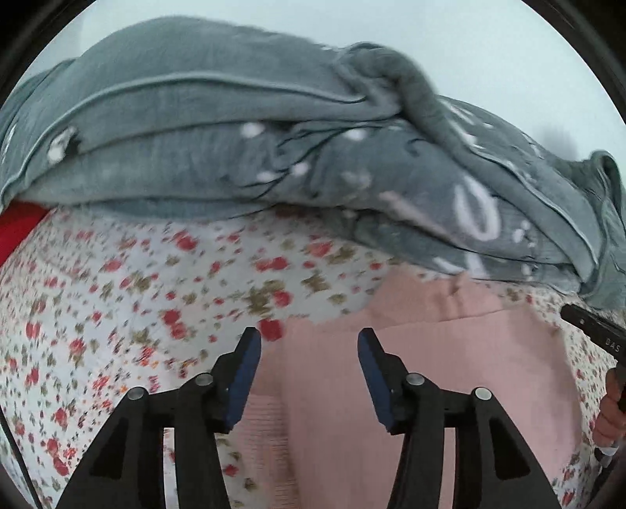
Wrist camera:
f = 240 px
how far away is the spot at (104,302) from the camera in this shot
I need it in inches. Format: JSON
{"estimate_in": 7.2}
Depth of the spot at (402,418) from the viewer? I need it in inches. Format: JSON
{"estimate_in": 2.5}
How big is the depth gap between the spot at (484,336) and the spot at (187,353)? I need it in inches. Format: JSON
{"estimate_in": 1.3}
